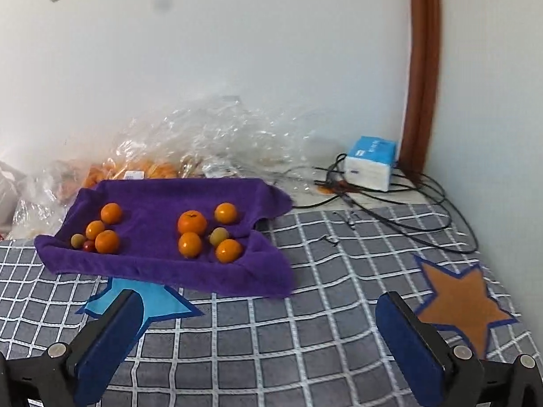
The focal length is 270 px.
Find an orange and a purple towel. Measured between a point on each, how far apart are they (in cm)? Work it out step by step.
Orange: at (191, 221), depth: about 38.1 cm
Purple towel: at (152, 205), depth: about 47.2 cm
Difference in the image plane: about 10.2 cm
Depth difference = 47.2 - 38.1 = 9.1 cm
Total distance = sqrt(difference in the image plane^2 + depth difference^2) = sqrt(10.2^2 + 9.1^2) = 13.7 cm
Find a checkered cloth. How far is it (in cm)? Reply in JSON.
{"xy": [290, 393], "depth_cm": 21.4}
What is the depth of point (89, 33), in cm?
42.3
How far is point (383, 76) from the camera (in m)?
0.525
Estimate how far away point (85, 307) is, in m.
0.290
